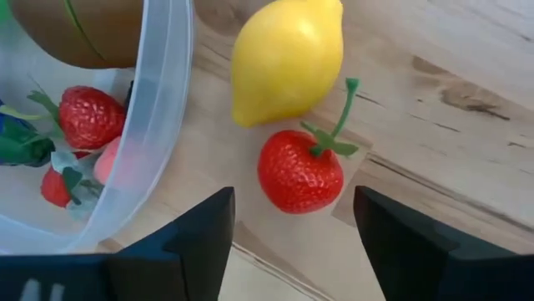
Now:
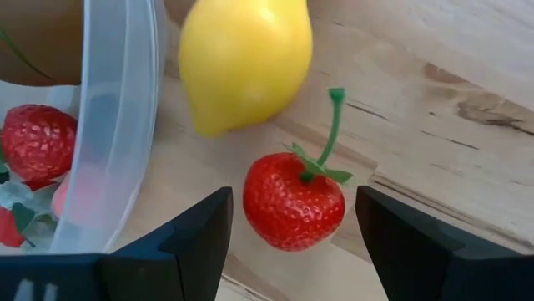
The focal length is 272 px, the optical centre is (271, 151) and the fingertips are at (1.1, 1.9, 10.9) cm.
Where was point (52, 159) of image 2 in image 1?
[98, 131]
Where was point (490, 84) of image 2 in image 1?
[469, 75]
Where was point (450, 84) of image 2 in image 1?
[435, 74]
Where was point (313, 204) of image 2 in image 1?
[318, 173]
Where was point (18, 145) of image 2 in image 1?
[73, 117]
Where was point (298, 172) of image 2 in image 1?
[309, 147]
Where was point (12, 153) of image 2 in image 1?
[68, 123]
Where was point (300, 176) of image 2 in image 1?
[310, 150]
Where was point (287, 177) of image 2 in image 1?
[299, 149]
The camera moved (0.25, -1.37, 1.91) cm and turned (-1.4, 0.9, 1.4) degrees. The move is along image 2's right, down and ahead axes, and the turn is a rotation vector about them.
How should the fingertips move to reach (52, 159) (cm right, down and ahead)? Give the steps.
In image 1: (98, 131)
Lens distortion: small
With the camera's turn undone = (98, 131) rotated by (1.4, -0.9, -1.4) degrees = (91, 128)
Disparity in x = 91 - 52 = 39 px
Pixels from centre = 91 - 271 = -180 px
Depth = (focal length * move right - pixels from centre * move ahead) / disparity = (272 * 0.25 - (-180) * 1.91) / 39 = (68 - (-343.8)) / 39 = 411.8 / 39 = 10.6 cm
Right of the camera = (x - centre x) * depth / focal length = (52 - 271) * 10.6 / 272 = -8.5 cm
Down from the camera = (y - centre y) * depth / focal length = (159 - 151) * 10.6 / 272 = 0.3 cm
Offset = (right, down, depth) - fingertips = (-8.5, 0.3, 10.6) - (1.1, 1.9, 10.9) = (-9.6, -1.6, -0.3) cm
Between the fingers? no
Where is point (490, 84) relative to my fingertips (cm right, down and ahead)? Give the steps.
In image 1: (469, 75)
Lens distortion: small
With the camera's turn undone = (469, 75) rotated by (1.4, -0.9, -1.4) degrees = (462, 64)
Disparity in x = 462 - 490 = -28 px
Pixels from centre = 462 - 271 = 191 px
Depth = (focal length * move right - pixels from centre * move ahead) / disparity = (272 * 0.25 - 191 * 1.91) / (-28) = (68 - 364.81) / (-28) = -296.81 / (-28) = 10.6 cm
Right of the camera: about 8.7 cm
Down from the camera: about -2.7 cm
Offset = (right, down, depth) - fingertips = (8.7, -2.7, 10.6) - (1.1, 1.9, 10.9) = (7.6, -4.6, -0.3) cm
Between the fingers? no
